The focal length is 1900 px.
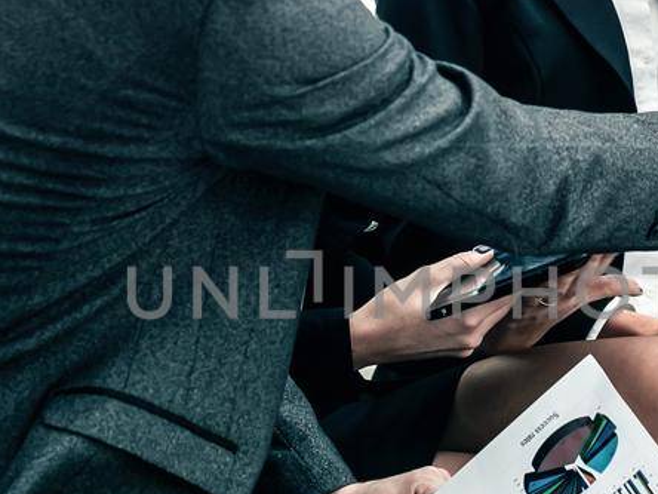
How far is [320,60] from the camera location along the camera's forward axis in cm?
129

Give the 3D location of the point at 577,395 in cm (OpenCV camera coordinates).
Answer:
(21, 12, 157)

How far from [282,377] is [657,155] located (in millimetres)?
374

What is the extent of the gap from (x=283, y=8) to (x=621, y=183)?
1.18 feet

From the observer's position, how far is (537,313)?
182cm

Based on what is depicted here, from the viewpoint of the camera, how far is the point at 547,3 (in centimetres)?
212

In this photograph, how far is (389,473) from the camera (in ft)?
5.93

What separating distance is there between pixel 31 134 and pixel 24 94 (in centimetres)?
3

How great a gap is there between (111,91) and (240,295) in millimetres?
172

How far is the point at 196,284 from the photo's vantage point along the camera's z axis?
1.32 meters

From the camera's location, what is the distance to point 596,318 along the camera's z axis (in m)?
1.87

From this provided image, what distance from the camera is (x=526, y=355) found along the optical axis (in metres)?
1.78

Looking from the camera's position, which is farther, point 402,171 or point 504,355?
point 504,355

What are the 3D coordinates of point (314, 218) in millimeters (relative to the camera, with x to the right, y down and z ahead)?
(-10, -21, 1416)

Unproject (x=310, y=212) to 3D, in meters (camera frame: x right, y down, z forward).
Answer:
(-0.01, -0.02, 1.39)

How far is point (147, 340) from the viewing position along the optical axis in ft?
4.30

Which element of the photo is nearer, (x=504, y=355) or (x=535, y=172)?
(x=535, y=172)

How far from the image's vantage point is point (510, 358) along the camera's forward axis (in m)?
1.80

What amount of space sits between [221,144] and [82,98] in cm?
10

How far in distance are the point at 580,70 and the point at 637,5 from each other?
15 centimetres
